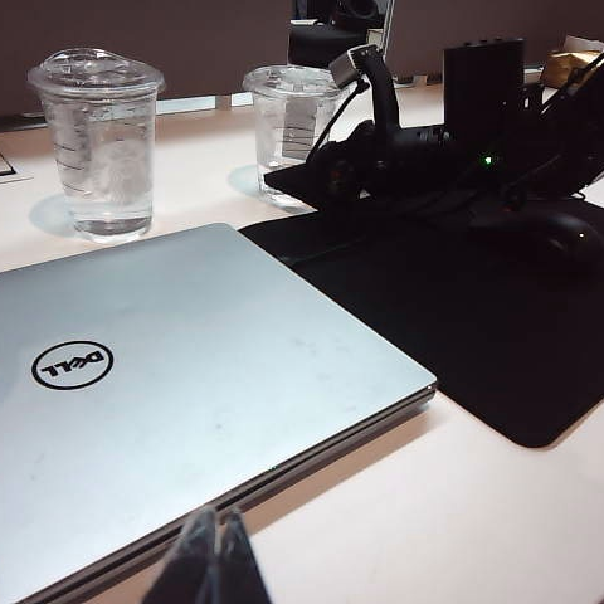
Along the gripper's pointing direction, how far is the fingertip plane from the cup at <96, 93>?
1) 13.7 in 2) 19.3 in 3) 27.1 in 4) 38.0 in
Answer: 1
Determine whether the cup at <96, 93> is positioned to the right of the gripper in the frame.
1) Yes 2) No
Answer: 2
